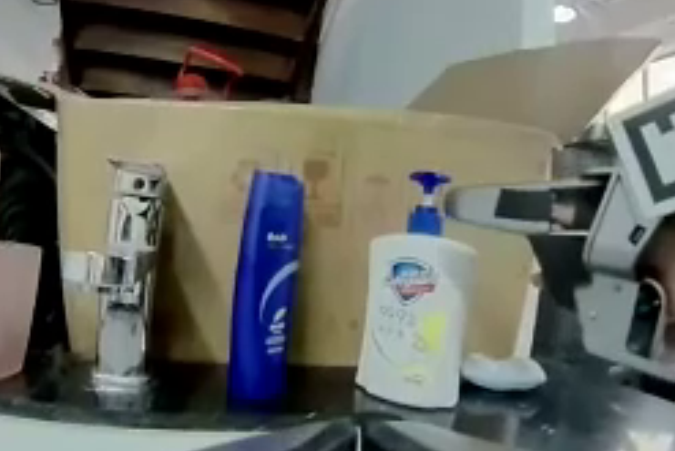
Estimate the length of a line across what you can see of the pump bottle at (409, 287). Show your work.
True size: about 8.3 cm
Opposite edges: (370, 282), (468, 296)
Size in pixels = sqrt((468 - 370)^2 + (296 - 282)^2) = 99 px
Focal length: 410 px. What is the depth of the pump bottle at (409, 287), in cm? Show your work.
Depth = focal length * true size / size in pixels = 410 * 8.3 / 99 = 34.4 cm
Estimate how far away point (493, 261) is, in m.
0.460
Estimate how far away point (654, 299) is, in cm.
20.5
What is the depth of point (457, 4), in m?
1.028
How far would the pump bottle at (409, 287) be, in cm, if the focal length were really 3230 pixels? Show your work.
Depth = focal length * true size / size in pixels = 3230 * 8.3 / 99 = 270.8 cm
